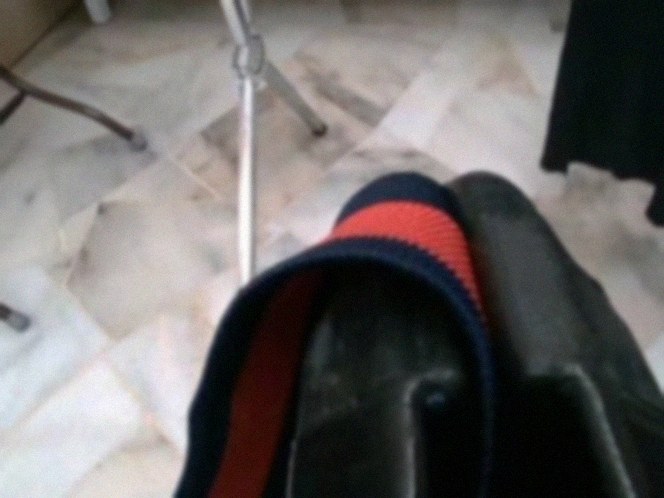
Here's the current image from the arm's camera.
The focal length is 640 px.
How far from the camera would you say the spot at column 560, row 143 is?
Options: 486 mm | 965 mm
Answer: 965 mm
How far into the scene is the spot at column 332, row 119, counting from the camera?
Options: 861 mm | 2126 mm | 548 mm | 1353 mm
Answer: 1353 mm
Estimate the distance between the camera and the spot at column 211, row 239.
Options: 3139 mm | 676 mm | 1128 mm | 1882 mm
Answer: 1128 mm
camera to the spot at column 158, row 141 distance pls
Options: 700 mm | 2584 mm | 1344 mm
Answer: 1344 mm
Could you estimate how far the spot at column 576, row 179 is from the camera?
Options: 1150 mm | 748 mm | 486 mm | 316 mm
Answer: 1150 mm
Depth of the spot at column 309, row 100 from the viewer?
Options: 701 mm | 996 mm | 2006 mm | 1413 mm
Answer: 1413 mm
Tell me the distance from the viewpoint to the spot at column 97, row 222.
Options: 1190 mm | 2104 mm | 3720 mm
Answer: 1190 mm
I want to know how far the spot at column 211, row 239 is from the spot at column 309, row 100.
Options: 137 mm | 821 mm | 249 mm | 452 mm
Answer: 452 mm
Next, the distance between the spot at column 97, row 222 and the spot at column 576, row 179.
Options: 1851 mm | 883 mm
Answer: 883 mm
